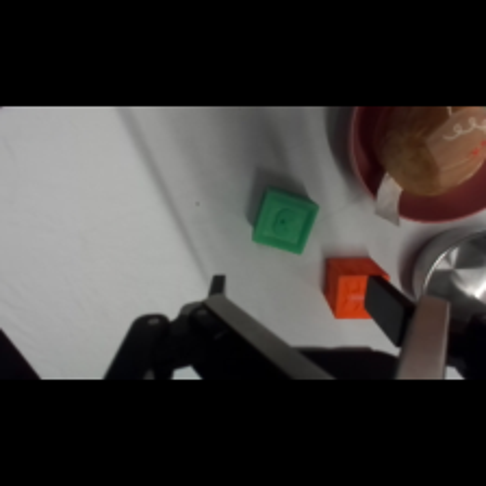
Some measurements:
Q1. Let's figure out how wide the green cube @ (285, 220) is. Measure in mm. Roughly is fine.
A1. 60 mm.

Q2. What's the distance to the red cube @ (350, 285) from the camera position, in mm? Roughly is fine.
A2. 292 mm.

